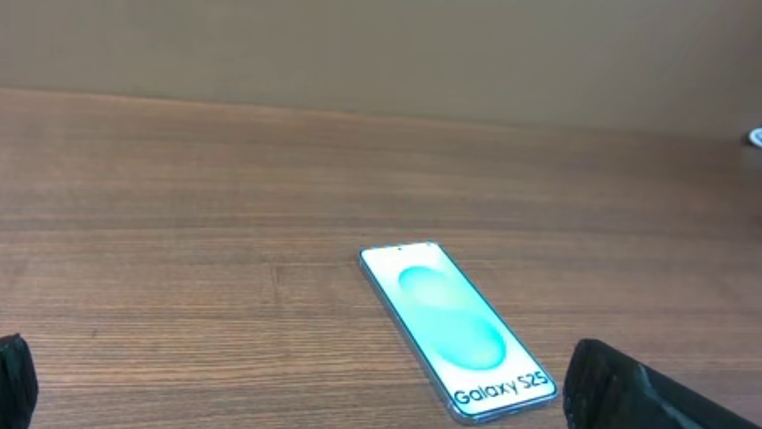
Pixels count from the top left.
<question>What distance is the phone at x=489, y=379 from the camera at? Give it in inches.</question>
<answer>12.5</answer>
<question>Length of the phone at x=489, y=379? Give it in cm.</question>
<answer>14.2</answer>
